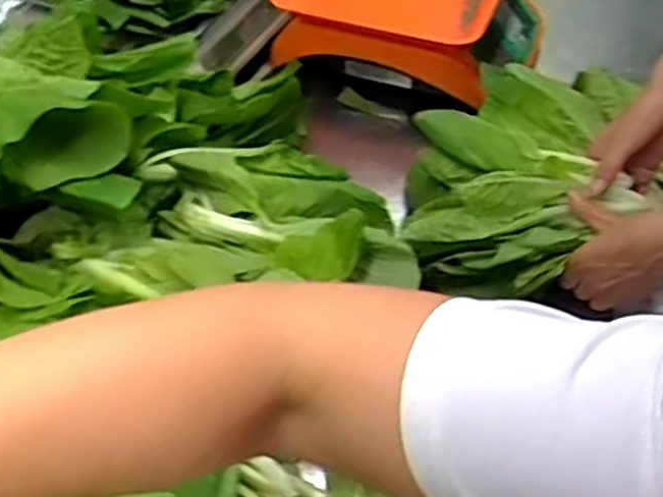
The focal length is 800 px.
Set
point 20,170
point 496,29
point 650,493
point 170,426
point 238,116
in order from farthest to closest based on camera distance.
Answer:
point 496,29
point 238,116
point 20,170
point 170,426
point 650,493

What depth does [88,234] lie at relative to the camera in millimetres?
622

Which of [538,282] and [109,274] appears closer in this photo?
[109,274]

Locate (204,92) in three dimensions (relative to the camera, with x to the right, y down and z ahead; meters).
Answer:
(-0.122, -0.150, 0.777)

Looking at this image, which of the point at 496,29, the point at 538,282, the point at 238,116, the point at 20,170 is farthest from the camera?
the point at 496,29

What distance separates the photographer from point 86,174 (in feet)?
1.888

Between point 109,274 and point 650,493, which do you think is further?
point 109,274

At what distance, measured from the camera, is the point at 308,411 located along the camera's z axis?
0.313 meters

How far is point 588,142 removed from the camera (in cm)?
74.3

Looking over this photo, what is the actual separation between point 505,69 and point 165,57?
320 millimetres

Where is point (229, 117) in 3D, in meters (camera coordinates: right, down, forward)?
(-0.095, -0.122, 0.751)

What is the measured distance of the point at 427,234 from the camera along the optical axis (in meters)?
0.697

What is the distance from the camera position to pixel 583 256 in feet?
2.181

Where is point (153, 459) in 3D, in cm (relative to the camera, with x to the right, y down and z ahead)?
(-6.7, 8.0, 30.6)

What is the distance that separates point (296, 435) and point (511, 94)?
0.491 meters

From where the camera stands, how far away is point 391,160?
2.987 feet

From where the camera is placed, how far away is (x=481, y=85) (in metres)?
0.790

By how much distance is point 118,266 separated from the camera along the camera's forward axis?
23.53 inches

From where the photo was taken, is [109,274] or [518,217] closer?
[109,274]

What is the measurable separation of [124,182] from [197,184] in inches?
4.96

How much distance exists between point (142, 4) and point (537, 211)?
43.0cm

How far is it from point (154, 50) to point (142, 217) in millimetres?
175

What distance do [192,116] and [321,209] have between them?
0.491 feet
